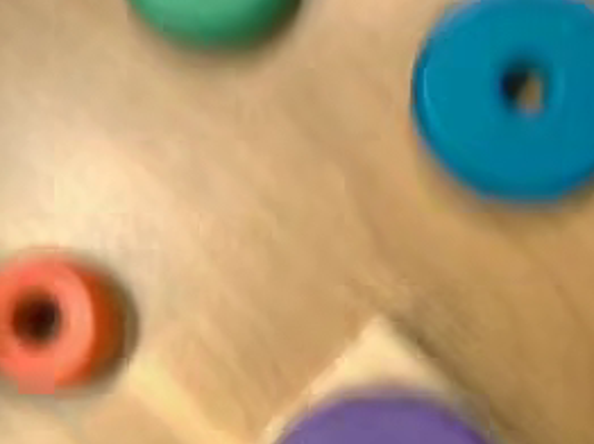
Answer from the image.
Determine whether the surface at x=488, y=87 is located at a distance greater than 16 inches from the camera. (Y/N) N
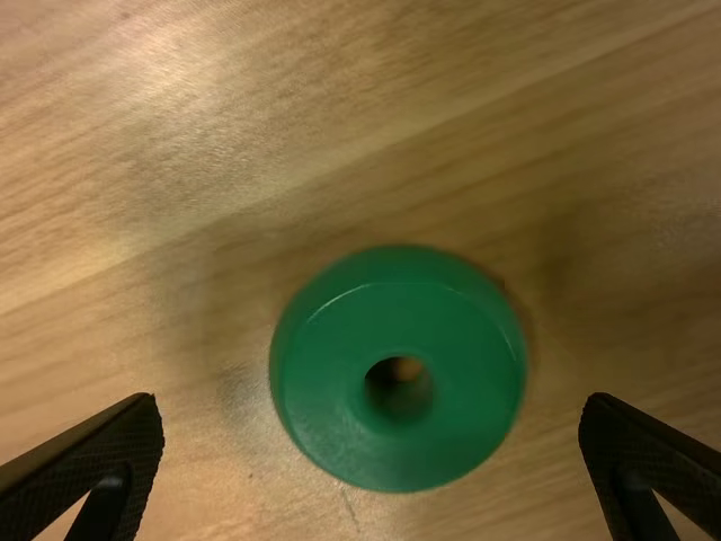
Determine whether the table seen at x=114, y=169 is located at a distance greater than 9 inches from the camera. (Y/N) N
